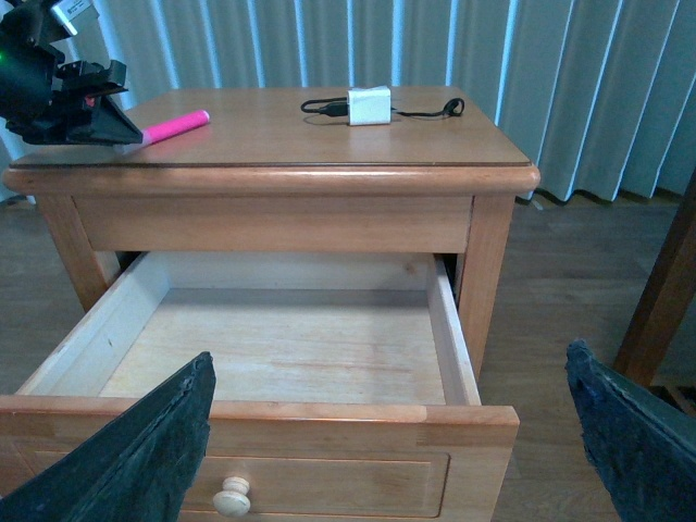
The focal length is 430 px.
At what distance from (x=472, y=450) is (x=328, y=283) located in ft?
1.001

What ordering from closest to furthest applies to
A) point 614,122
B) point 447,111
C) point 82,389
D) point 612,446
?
point 612,446
point 82,389
point 447,111
point 614,122

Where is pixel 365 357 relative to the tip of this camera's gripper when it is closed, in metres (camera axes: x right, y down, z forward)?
(0.010, 0.071, 0.345)

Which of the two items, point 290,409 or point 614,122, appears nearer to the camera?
point 290,409

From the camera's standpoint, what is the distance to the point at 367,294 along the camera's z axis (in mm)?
533

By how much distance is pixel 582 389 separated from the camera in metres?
0.094

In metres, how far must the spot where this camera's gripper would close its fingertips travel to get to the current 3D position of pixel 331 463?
0.208

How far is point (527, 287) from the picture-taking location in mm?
1060

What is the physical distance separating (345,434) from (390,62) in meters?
1.277

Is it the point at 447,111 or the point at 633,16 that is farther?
the point at 633,16

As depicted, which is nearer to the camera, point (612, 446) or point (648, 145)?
point (612, 446)

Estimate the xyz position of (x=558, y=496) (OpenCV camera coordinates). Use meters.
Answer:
(0.300, 0.329, 0.612)

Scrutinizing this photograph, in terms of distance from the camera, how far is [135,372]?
432 millimetres

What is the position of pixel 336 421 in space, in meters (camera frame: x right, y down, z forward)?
(-0.007, 0.093, 0.258)

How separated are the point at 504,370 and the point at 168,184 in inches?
27.06

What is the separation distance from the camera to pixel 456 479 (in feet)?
0.923

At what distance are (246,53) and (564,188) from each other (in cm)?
113.7

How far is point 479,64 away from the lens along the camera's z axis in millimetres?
1316

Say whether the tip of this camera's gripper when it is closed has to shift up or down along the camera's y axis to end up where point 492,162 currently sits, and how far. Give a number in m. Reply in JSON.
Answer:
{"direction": "up", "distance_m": 0.112}

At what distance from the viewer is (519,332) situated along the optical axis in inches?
36.09

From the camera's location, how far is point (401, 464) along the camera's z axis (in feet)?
0.905

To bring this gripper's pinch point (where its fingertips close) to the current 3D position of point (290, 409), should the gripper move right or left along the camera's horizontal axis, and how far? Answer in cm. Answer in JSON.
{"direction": "left", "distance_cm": 4.3}

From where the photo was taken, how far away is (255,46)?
4.146ft

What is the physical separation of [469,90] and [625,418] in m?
1.445

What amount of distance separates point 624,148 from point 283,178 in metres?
1.442

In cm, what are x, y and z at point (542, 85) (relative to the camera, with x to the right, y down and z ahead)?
(59.6, -55.8, 132.4)

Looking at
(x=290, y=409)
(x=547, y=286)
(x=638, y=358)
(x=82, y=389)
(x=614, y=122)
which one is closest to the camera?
(x=290, y=409)
